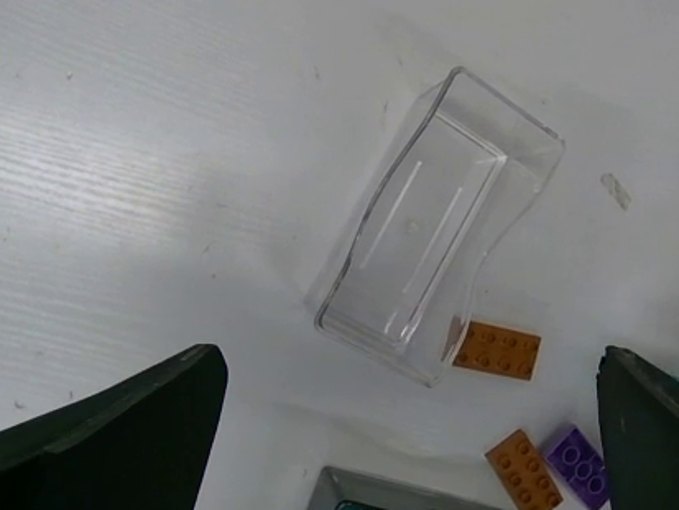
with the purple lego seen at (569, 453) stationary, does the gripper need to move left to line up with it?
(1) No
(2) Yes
(1)
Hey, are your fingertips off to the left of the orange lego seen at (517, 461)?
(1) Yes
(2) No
(1)
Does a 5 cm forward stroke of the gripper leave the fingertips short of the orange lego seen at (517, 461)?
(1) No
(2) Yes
(2)
